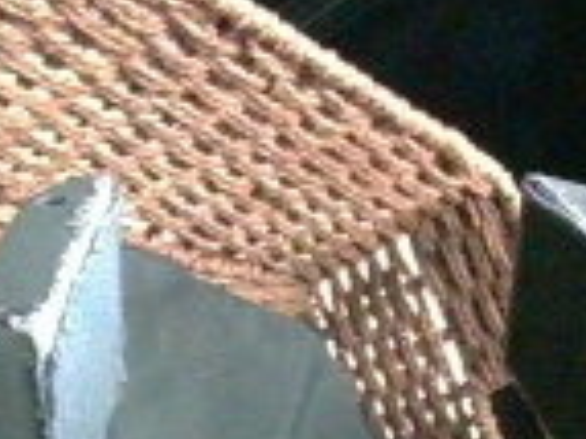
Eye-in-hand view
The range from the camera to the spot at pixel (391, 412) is 40.7cm.
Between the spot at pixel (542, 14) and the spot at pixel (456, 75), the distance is 17.4cm.
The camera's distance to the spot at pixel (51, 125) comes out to 27.6cm.
